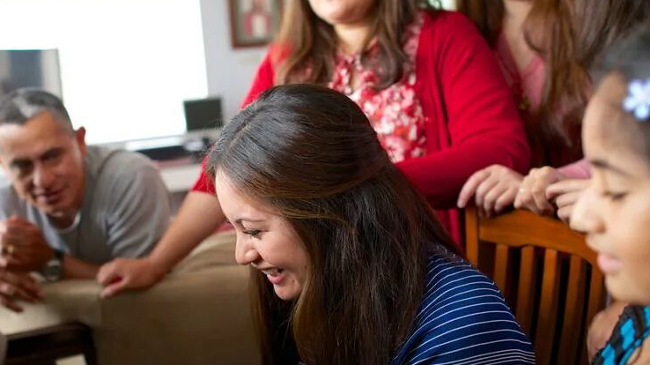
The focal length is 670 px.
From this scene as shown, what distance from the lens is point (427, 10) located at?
1.55 meters

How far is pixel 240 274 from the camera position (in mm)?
1598

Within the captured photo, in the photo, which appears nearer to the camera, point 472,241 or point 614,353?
point 614,353

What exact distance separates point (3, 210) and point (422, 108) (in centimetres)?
123

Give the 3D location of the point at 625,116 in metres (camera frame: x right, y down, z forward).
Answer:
(0.26, -0.06, 0.60)

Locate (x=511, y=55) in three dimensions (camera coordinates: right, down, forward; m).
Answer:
(0.46, -0.31, 1.68)

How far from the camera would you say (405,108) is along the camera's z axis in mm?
1496

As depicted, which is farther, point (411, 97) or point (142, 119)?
point (142, 119)

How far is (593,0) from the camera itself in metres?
1.40

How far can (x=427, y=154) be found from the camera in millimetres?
1433

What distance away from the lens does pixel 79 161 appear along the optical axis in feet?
6.07

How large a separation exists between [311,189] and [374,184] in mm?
105

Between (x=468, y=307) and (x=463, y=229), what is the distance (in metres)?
0.52

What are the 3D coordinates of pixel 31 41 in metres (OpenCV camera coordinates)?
(-2.64, -1.26, 5.73)

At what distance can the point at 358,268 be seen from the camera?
3.37 feet

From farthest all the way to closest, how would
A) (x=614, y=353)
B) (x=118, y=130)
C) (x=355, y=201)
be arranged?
(x=118, y=130)
(x=355, y=201)
(x=614, y=353)

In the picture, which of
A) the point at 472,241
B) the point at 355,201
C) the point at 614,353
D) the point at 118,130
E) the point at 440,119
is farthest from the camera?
the point at 118,130

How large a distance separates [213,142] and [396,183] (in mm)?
324

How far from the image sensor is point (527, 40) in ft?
5.33

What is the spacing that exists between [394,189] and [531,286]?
13.6 inches

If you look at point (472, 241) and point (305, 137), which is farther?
point (472, 241)

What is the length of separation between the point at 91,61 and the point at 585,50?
17.4 ft

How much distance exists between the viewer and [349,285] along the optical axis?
103cm
